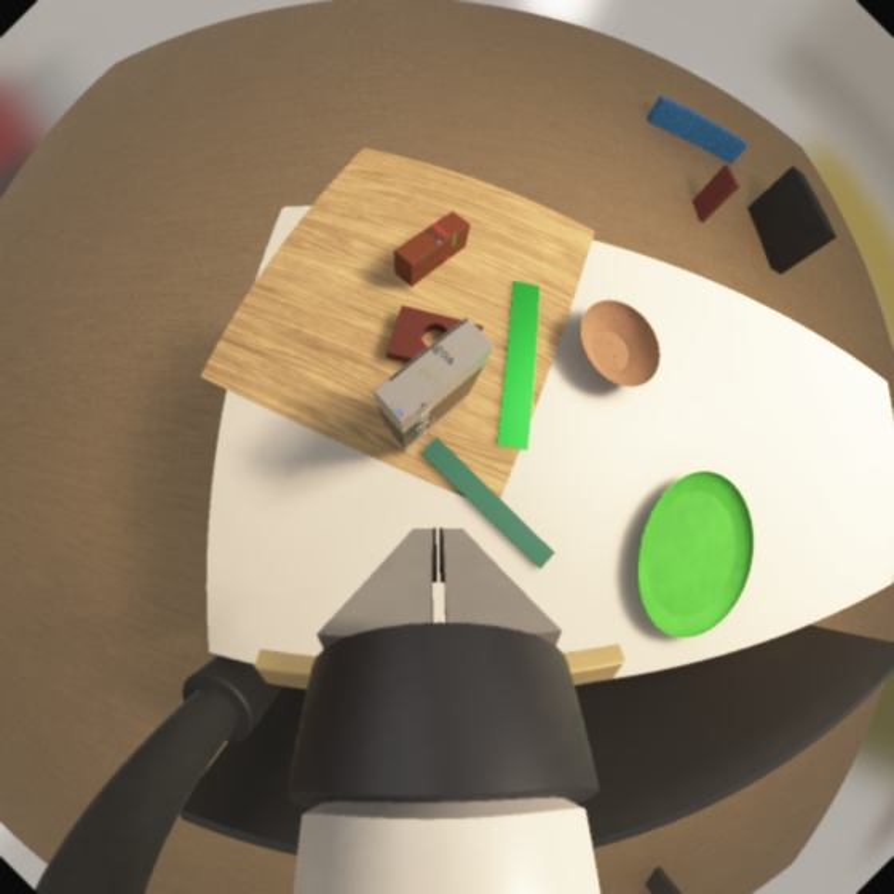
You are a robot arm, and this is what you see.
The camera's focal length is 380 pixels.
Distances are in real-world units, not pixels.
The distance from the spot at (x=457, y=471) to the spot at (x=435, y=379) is 143 mm.
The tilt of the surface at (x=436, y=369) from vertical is 90 degrees.
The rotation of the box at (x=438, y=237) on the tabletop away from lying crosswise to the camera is 46 degrees.
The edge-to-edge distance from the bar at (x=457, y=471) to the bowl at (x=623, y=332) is 162 mm.
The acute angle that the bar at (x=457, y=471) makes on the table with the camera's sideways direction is 44 degrees.
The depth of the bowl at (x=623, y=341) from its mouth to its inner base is 28 mm.
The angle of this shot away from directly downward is 10 degrees.
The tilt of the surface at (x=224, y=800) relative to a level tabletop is 90 degrees.
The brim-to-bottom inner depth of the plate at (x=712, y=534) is 16 mm.
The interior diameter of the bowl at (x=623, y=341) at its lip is 101 mm.
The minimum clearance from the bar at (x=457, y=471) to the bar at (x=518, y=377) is 36 mm.
